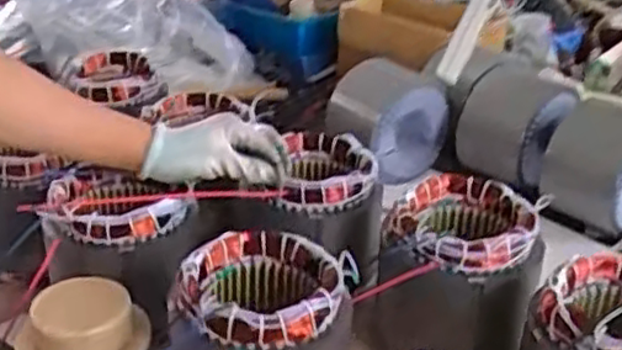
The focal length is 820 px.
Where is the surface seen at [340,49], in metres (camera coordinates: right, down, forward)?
(0.059, -0.250, 1.637)

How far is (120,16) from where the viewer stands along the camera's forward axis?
1.656 m

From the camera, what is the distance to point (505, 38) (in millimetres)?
1563

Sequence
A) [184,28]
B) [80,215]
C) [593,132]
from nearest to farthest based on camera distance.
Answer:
1. [80,215]
2. [593,132]
3. [184,28]

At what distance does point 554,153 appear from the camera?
1102mm

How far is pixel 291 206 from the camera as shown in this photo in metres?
0.869

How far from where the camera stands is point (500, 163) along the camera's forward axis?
3.808 ft

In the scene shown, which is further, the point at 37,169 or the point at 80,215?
the point at 37,169

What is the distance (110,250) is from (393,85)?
1.830ft

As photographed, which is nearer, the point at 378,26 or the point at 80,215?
the point at 80,215

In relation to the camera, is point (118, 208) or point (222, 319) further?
point (118, 208)

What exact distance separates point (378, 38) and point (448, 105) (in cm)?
46.9

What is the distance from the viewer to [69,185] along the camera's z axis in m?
0.882

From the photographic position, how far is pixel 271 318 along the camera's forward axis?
25.47 inches

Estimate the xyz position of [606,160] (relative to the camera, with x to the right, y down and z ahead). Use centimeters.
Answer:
(40.3, -1.9, 112.5)

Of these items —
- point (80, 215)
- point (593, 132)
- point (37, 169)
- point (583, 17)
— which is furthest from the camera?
point (583, 17)

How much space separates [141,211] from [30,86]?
0.527 ft

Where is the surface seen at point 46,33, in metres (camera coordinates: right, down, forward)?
(-0.545, -0.290, 1.667)

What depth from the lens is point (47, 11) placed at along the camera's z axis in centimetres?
166.4

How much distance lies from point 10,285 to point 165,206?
0.270 m

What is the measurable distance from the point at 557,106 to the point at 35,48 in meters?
1.081

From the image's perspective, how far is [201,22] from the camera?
4.941 ft

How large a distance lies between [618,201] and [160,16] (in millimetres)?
866
